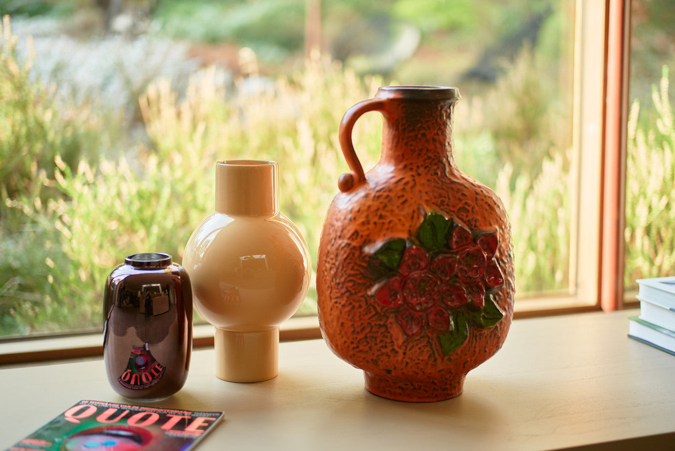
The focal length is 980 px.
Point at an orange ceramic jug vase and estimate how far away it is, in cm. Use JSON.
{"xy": [414, 254], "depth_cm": 133.4}
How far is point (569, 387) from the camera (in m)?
1.493
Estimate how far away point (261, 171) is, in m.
1.468
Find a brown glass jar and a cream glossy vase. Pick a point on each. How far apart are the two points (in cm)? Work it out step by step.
Brown glass jar: pixel (147, 327), depth ≈ 137.0 cm
Cream glossy vase: pixel (248, 270), depth ≈ 142.5 cm
Difference in the image plane ≈ 15.6 cm
Depth difference = 142.5 − 137.0 = 5.5 cm
Distance = √(difference in the image plane² + depth difference²) = √(15.6² + 5.5²) = 16.5 cm
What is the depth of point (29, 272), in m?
1.786
